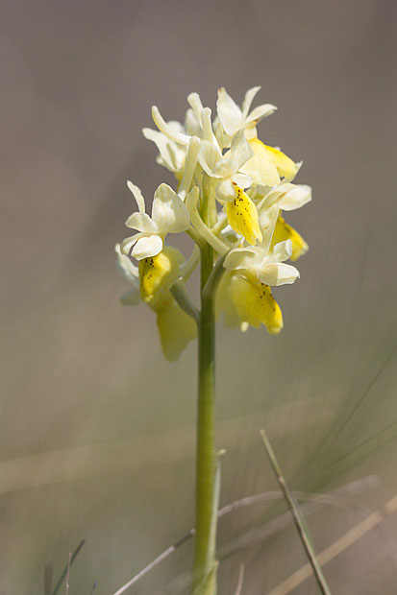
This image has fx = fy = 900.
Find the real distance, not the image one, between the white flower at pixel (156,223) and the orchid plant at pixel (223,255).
1.6 cm
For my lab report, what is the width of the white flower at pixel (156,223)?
1.5 cm
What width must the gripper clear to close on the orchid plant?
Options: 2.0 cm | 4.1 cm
4.1 cm
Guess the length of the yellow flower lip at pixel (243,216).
1.4 cm
